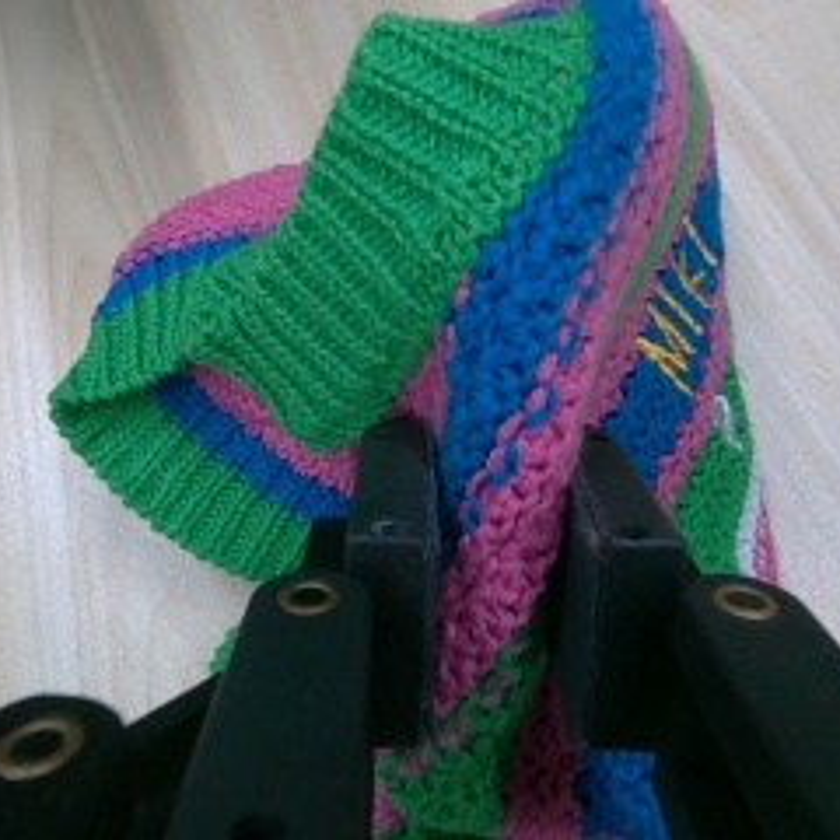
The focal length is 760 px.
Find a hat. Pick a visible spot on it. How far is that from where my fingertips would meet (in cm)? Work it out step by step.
Where the fingertips would meet: at (465, 464), depth: about 11.2 cm
Hat: at (460, 274), depth: about 8.3 cm
Forward = object depth - fingertip depth = 8.3 - 11.2 = -2.9 cm
Right of the fingertips: about -0.3 cm
Down from the fingertips: about -2.2 cm
Straight-line distance = sqrt(forward^2 + right^2 + down^2) = sqrt((-2.9)^2 + (-0.3)^2 + (-2.2)^2) = 3.7 cm
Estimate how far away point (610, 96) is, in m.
0.084
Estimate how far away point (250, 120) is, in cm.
18.8
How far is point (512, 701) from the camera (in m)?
0.085
